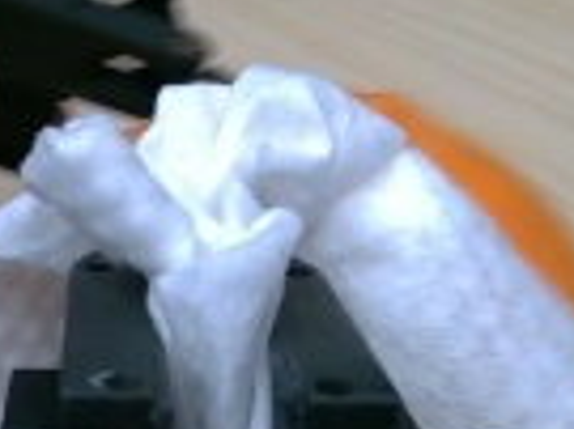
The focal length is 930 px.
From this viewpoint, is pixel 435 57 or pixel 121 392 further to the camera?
pixel 435 57

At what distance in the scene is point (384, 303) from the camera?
109mm

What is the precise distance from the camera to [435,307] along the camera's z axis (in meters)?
0.107

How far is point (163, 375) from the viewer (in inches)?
3.14

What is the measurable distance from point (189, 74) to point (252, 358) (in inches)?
4.29

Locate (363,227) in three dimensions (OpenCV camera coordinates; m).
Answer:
(0.008, 0.002, 0.112)

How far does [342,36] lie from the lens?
40.2 cm

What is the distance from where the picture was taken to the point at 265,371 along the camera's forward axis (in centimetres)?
8.6

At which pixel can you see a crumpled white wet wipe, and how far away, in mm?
(218, 193), 100 mm

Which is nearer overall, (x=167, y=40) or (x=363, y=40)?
(x=167, y=40)

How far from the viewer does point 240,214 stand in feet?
0.323

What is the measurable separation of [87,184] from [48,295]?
0.022m

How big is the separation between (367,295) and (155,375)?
4.0cm

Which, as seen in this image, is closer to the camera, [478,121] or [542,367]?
[542,367]

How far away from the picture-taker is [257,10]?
0.420 meters

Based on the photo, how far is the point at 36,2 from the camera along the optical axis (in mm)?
174

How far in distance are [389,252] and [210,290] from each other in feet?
0.103

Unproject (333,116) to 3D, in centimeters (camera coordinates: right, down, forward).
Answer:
(0.5, -1.2, 11.3)
